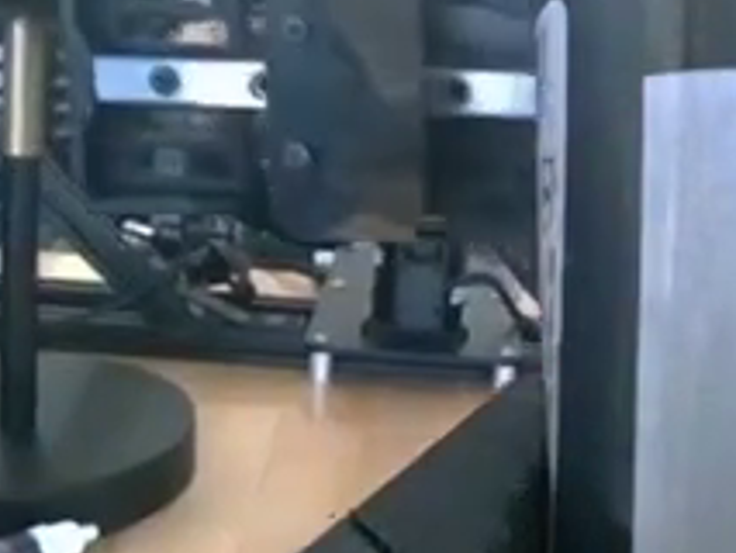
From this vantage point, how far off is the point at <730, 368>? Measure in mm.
79 mm
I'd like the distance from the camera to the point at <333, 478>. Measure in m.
0.549 m
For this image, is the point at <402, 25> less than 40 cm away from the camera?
Yep
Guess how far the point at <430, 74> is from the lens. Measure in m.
0.215 m
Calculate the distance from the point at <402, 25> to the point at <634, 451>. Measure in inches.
6.1 in
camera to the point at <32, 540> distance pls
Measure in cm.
46.0 cm
